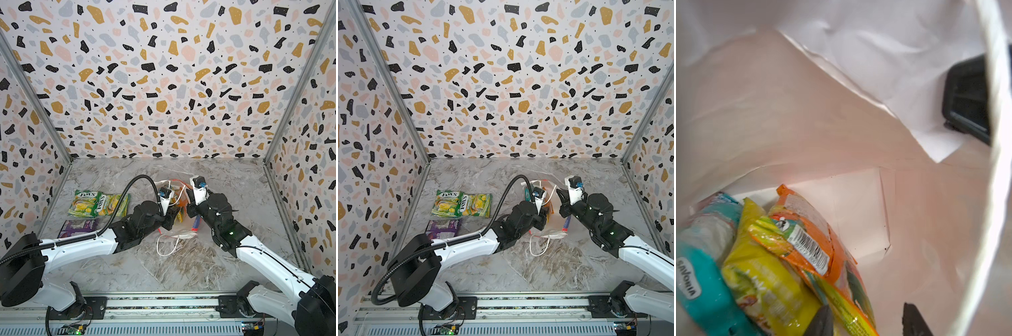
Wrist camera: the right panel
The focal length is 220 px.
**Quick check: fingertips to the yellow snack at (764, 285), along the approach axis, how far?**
1.6 inches

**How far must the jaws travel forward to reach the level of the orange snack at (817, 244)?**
3.0 inches

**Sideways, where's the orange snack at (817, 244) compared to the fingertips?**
Left by 1.5 inches

